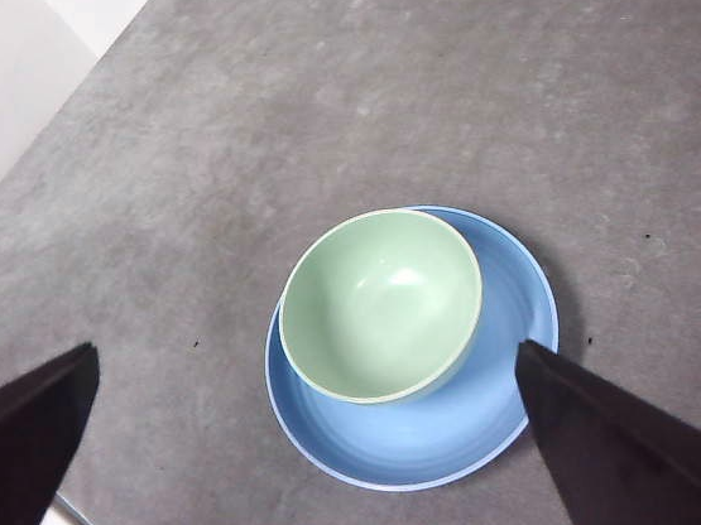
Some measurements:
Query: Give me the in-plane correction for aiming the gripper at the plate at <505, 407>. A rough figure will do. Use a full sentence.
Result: The sideways and vertical offset from the gripper's axis to the plate at <505, 407> is 12 cm to the right and 16 cm down.
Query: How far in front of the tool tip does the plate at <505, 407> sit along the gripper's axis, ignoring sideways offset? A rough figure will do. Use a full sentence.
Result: Depth-wise, along the approach, the plate at <505, 407> lies in front of the fingers by 18 cm.
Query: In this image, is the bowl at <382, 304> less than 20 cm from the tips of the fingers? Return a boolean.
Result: false
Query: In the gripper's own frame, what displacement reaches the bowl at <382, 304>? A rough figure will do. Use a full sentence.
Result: It's 5 cm to the right, 14 cm down and 26 cm forward in the gripper's frame.
